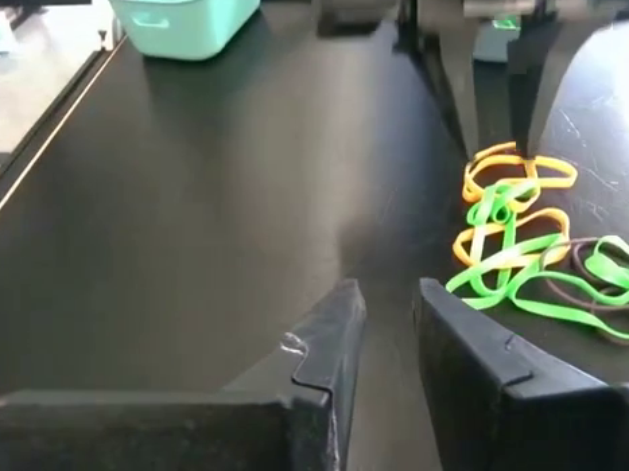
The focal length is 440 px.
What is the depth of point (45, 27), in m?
2.450
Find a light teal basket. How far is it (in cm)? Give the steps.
Pixel: (182, 22)
Edge pixels: (121, 24), (243, 24)
Span in pixels = 243 - 121 = 122 px
True span ≈ 10.9 cm
Distance = focal length × true span / span in pixels = 440 × 10.9 / 122 = 39.3 cm
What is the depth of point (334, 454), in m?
0.065
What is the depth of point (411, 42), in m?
0.217
